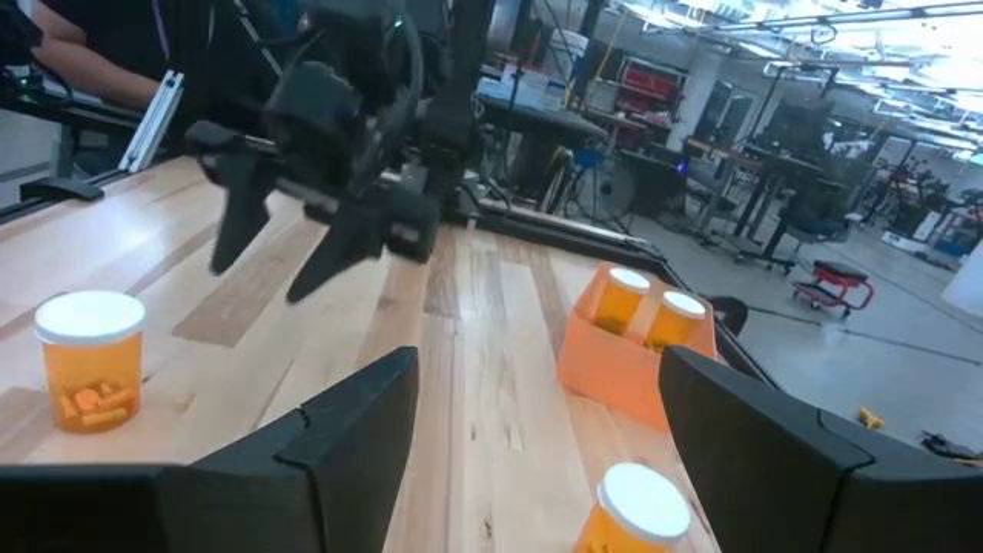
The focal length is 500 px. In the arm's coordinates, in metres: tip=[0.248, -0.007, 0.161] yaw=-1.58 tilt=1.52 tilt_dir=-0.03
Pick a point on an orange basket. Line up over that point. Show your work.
Orange basket: at (608, 366)
Where the gripper would land: below the picture
Gap right in the picture ~ 0.140 m
Gap up in the picture ~ 0.265 m
Picture right, in the arm's axes = (cos(yaw), sin(yaw)) = (cos(-1.58), sin(-1.58)) = (-0.009, -1.000)
Picture up, in the arm's axes = (-sin(yaw), cos(yaw)) = (1.000, -0.009)
Move = gap right * picture right + gap up * picture up = 0.140 * (-0.009, -1.000) + 0.265 * (1.000, -0.009) = (0.264, -0.142) m
New position = tip + move = (0.248, -0.007) + (0.264, -0.142) = (0.512, -0.149) m
Length of the move = sqrt(0.264**2 + (-0.142)**2) = 0.300 m
Lined up before the move (within 0.02 m)? 0.300 >= 0.02, so no
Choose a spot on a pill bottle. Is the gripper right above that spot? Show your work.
Pill bottle: at (86, 321)
Where the gripper would land: below the picture
Gap right in the picture ~ -0.187 m
Gap up in the picture ~ 0.128 m
Picture right, in the arm's axes = (cos(yaw), sin(yaw)) = (cos(-1.58), sin(-1.58)) = (-0.009, -1.000)
Picture up, in the arm's axes = (-sin(yaw), cos(yaw)) = (1.000, -0.009)
Move = gap right * picture right + gap up * picture up = -0.187 * (-0.009, -1.000) + 0.128 * (1.000, -0.009) = (0.130, 0.186) m
New position = tip + move = (0.248, -0.007) + (0.130, 0.186) = (0.378, 0.179) m
Length of the move = sqrt(0.130**2 + 0.186**2) = 0.227 m
Lined up (within 0.02 m)? 0.227 >= 0.02, so no
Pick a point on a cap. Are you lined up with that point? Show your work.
Cap: at (684, 304)
Where the gripper would land: below the picture
Gap right in the picture ~ 0.230 m
Gap up in the picture ~ 0.364 m
Picture right, in the arm's axes = (cos(yaw), sin(yaw)) = (cos(-1.58), sin(-1.58)) = (-0.009, -1.000)
Picture up, in the arm's axes = (-sin(yaw), cos(yaw)) = (1.000, -0.009)
Move = gap right * picture right + gap up * picture up = 0.230 * (-0.009, -1.000) + 0.364 * (1.000, -0.009) = (0.362, -0.233) m
New position = tip + move = (0.248, -0.007) + (0.362, -0.233) = (0.610, -0.240) m
Length of the move = sqrt(0.362**2 + (-0.233)**2) = 0.431 m
Lined up (within 0.02 m)? 0.431 >= 0.02, so no
